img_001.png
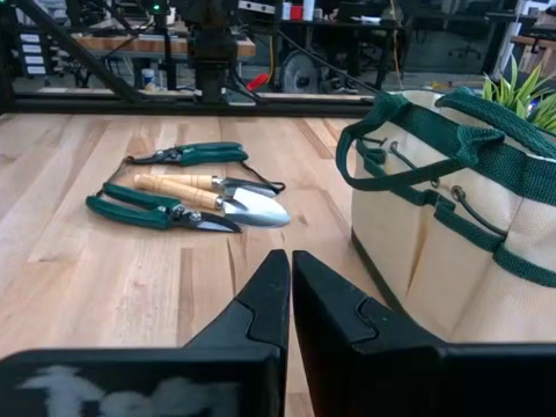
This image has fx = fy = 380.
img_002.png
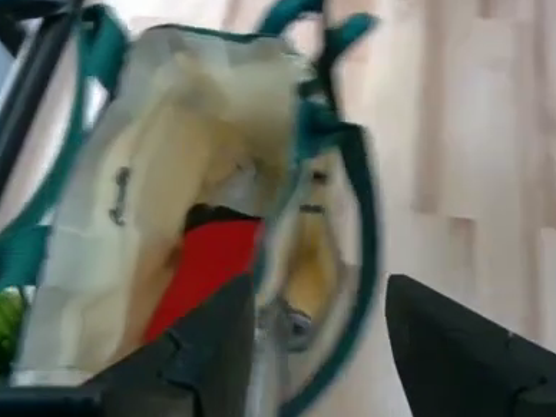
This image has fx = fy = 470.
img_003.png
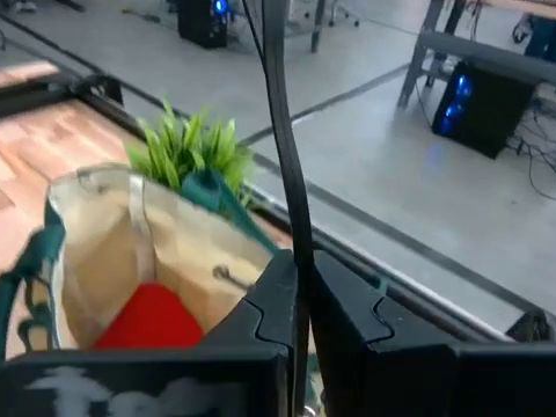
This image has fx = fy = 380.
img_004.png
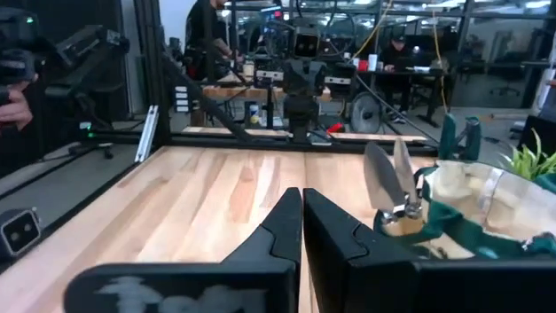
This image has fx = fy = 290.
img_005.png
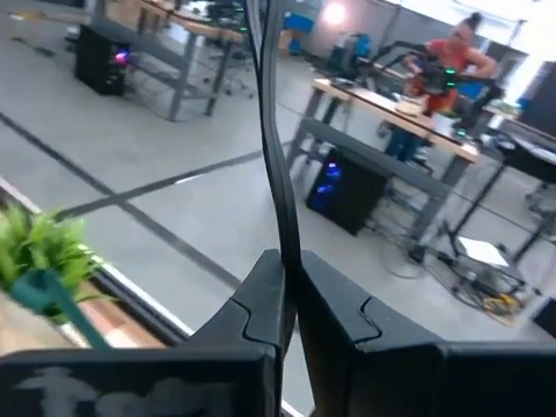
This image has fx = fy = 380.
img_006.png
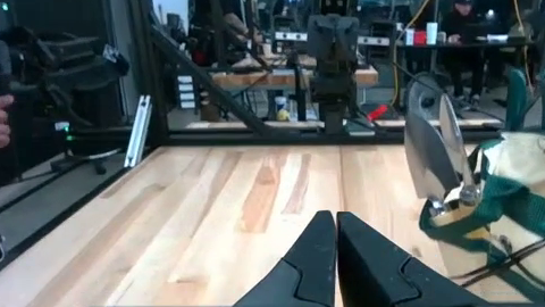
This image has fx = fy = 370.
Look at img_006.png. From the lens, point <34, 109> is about 808 millimetres away.
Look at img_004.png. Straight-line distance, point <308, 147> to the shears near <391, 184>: 475 millimetres.
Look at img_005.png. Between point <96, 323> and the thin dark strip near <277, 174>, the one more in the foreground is the thin dark strip near <277, 174>.
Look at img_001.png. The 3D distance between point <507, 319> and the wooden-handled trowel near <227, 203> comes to 273 millimetres.
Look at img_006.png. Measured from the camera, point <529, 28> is 4012 millimetres away.
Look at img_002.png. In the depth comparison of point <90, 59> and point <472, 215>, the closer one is point <90, 59>.
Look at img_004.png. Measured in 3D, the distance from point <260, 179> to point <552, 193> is 440 millimetres.
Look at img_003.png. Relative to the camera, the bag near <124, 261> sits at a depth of 286 millimetres.
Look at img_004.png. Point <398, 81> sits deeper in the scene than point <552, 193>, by 3856 millimetres.
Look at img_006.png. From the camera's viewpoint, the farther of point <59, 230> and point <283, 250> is point <59, 230>.
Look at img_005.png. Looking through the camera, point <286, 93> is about 4541 millimetres away.
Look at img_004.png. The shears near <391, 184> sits 278 millimetres from the camera.
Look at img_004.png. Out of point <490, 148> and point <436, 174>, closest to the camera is point <436, 174>.
